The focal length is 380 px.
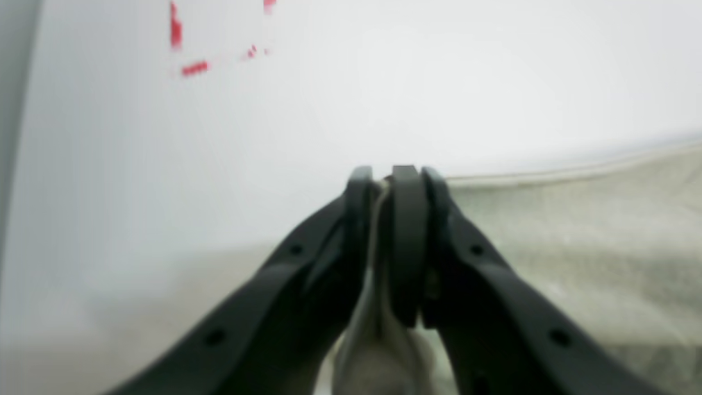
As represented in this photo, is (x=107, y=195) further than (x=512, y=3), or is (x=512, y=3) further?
(x=107, y=195)

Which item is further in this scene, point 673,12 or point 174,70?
point 174,70

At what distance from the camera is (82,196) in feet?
0.932

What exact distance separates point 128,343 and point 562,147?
0.876ft

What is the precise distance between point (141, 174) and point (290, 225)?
12.0 centimetres

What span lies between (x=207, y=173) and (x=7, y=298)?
7.35 inches

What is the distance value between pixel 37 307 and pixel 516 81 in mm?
339

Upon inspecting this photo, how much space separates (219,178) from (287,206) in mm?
53

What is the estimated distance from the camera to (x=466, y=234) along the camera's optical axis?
8.9 centimetres

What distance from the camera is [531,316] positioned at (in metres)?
0.063

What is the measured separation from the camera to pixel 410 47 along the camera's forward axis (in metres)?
0.213

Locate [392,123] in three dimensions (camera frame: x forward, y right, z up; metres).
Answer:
(0.206, 0.023, 0.040)

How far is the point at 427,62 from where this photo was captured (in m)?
0.207

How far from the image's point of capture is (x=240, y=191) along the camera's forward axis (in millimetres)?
233

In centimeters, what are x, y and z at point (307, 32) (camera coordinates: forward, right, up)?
(24.5, -2.6, 10.3)

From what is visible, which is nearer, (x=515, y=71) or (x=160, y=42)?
(x=515, y=71)

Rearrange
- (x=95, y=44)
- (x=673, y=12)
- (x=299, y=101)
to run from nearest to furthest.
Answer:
(x=673, y=12) < (x=299, y=101) < (x=95, y=44)

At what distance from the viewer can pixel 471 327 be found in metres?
0.078

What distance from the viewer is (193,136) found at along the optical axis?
0.258 metres

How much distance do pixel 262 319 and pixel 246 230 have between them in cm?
16.4

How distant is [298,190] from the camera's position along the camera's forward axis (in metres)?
0.218

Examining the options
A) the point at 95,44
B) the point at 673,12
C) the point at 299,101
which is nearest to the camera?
the point at 673,12

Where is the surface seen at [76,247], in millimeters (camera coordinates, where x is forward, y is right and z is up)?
(275, -185, -34)
